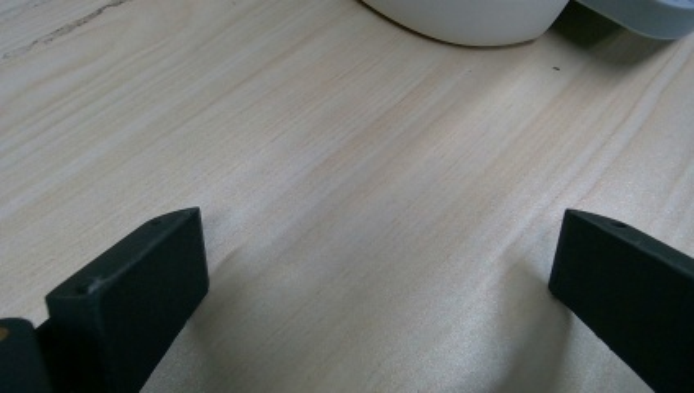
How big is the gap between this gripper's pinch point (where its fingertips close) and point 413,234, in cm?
1.4

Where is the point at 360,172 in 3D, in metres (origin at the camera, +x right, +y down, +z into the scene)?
(0.004, -0.008, 0.113)

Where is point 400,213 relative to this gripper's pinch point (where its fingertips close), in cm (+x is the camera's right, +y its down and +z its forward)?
(0.6, -0.2, -0.7)

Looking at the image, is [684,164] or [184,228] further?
[684,164]

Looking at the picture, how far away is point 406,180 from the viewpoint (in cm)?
11.2

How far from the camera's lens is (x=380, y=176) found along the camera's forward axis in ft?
0.369

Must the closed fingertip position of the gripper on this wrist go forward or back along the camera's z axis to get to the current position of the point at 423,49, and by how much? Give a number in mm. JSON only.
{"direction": "forward", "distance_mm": 24}

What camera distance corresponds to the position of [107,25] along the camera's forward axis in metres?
0.144

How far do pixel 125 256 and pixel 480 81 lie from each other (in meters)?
0.124

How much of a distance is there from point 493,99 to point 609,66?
0.050m

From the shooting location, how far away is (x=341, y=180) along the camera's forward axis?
4.40 inches

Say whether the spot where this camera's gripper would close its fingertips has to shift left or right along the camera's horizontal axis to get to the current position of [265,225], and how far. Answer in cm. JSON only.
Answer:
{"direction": "left", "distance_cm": 3.4}

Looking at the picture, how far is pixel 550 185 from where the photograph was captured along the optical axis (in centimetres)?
11.1

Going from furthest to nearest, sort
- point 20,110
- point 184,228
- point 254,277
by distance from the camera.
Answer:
point 20,110 → point 254,277 → point 184,228

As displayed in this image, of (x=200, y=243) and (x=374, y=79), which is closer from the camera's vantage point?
(x=200, y=243)

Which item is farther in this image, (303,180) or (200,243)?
(303,180)

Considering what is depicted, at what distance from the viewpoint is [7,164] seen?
0.115 meters

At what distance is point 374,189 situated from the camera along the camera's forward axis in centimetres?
11.1

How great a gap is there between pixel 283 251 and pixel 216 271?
0.019 metres

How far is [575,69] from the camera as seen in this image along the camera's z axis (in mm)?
133

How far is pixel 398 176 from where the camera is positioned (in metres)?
0.112

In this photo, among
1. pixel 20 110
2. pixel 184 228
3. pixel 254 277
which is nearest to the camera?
pixel 184 228

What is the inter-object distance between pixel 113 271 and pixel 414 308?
69 millimetres

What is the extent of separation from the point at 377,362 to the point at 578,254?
2.10 inches

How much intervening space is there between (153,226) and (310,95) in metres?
0.075

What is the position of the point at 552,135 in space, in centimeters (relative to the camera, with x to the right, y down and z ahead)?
(6.9, -2.1, 12.0)

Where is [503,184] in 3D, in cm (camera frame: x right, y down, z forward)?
(4.9, -0.4, 11.1)
